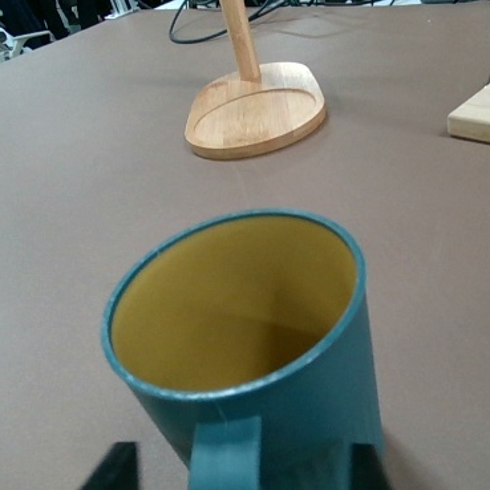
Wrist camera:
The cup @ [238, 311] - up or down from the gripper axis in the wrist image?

up

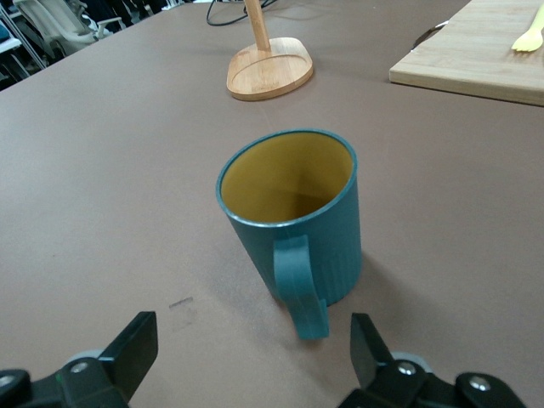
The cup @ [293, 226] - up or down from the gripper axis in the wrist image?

up

